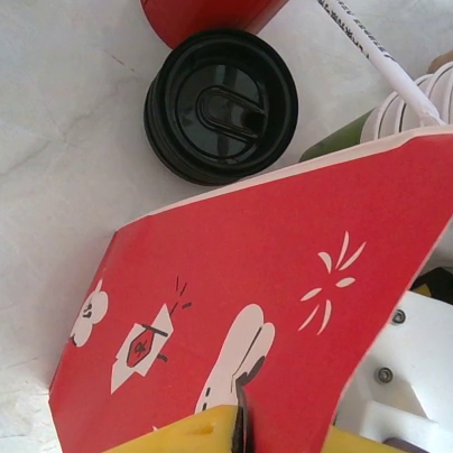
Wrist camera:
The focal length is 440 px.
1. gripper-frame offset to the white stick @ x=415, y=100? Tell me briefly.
Move the gripper 0.061m right, 0.055m up and 0.098m forward.
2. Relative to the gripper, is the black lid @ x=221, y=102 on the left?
yes
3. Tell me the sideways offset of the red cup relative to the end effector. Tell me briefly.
Around 0.042m left.
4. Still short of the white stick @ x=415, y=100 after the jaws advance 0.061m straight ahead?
yes
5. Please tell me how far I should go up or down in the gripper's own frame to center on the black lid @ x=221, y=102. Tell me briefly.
It's 0.040m up.
